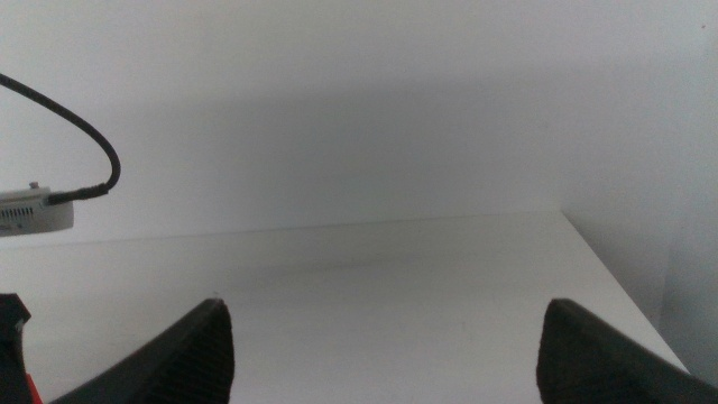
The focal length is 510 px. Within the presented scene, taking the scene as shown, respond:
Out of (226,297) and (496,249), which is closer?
(226,297)

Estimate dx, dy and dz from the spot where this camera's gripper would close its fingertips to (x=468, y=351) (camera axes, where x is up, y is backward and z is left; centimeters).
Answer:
(-8.8, -29.6, -8.8)

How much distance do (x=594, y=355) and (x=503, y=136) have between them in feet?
1.804

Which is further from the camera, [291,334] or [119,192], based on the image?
[119,192]

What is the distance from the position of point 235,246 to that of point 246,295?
0.127 metres

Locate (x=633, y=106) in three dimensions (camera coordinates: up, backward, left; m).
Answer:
(0.115, -0.593, -0.328)

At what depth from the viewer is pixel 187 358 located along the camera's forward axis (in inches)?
3.72

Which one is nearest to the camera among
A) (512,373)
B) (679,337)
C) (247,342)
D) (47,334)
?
(512,373)

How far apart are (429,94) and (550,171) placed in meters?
0.180

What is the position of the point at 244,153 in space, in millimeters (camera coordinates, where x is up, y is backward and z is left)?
(64, -632, 134)

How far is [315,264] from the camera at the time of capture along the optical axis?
58.1 centimetres

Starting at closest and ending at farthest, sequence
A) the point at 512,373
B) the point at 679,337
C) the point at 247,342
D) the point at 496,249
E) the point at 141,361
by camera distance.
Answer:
1. the point at 141,361
2. the point at 512,373
3. the point at 247,342
4. the point at 496,249
5. the point at 679,337

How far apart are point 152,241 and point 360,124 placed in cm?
31.9

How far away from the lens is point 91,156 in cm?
64.1

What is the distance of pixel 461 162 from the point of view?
628 mm

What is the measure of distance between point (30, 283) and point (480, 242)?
1.730 ft

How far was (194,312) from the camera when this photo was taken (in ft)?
0.359

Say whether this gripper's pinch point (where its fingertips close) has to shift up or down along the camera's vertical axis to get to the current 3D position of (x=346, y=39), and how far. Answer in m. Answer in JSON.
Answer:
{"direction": "up", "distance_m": 0.219}

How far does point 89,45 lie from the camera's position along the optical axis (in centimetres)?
58.9

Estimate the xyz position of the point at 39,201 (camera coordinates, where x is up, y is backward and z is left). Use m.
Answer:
(0.002, -0.356, 0.218)

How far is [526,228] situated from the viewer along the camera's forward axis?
2.021 feet

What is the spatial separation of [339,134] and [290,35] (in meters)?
0.127

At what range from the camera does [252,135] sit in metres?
0.623

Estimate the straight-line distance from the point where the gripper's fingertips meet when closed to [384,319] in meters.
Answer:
0.358

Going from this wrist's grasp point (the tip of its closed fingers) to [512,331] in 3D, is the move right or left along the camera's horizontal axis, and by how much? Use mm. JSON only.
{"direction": "right", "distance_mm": 130}

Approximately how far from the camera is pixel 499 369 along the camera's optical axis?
39.2 centimetres
